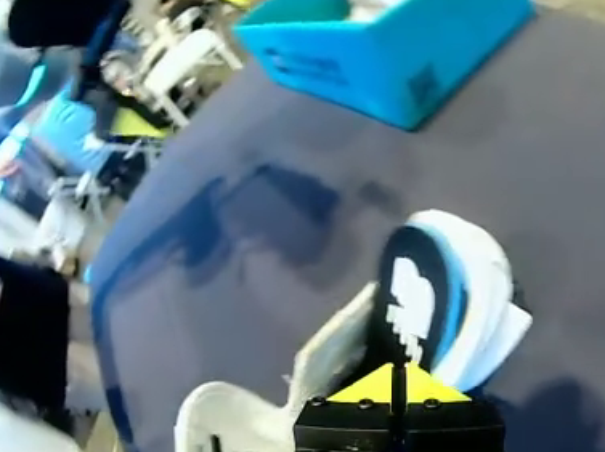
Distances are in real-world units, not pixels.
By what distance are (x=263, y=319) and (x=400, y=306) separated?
0.212m

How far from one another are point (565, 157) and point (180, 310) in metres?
0.498

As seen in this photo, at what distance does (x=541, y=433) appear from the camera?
0.157 metres

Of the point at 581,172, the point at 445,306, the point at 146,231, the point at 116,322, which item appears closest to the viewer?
the point at 445,306

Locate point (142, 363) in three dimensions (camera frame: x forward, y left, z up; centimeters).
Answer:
(46.1, 26.7, -20.2)

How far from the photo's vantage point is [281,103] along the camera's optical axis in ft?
1.801

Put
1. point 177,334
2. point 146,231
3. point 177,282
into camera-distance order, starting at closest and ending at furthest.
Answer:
point 177,334
point 177,282
point 146,231

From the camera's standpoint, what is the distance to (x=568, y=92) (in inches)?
10.24

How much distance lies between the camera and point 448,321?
0.464 ft

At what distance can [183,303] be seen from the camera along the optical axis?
1.475 feet

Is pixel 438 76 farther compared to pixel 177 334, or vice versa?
pixel 177 334

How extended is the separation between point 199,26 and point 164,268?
166.07 inches

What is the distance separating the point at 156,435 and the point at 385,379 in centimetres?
45.0

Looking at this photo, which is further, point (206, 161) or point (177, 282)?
point (206, 161)

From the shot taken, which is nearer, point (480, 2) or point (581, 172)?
point (581, 172)

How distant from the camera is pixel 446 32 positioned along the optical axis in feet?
0.972

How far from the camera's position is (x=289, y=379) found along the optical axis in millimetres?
300

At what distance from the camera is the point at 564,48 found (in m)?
0.288

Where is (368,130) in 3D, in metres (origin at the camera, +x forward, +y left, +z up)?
(0.394, -0.076, 0.116)

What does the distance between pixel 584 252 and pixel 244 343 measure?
0.341 metres

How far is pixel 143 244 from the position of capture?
615 mm

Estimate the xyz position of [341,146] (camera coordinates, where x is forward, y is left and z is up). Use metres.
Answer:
(0.407, -0.045, 0.097)

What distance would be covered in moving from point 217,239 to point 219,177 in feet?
0.412
